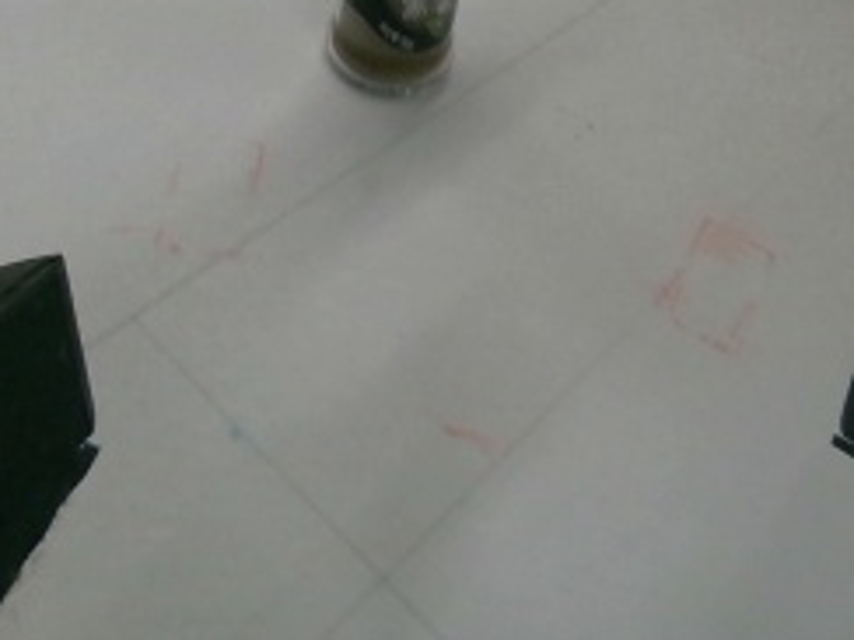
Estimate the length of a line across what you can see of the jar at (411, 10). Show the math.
Real size ~ 3.4 cm
Endpoints: (339, 4), (454, 15)
Size in the image = sqrt((454 - 339)**2 + (15 - 4)**2) = 116 px
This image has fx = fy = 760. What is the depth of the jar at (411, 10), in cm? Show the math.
Depth = focal length * real size / size in the image = 760 * 3.4 / 116 = 22.3 cm
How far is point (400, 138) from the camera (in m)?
0.237
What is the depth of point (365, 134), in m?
0.235
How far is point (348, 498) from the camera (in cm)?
17.9
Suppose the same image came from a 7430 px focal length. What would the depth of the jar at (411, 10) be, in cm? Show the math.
Depth = focal length * real size / size in the image = 7430 * 3.4 / 116 = 217.8 cm
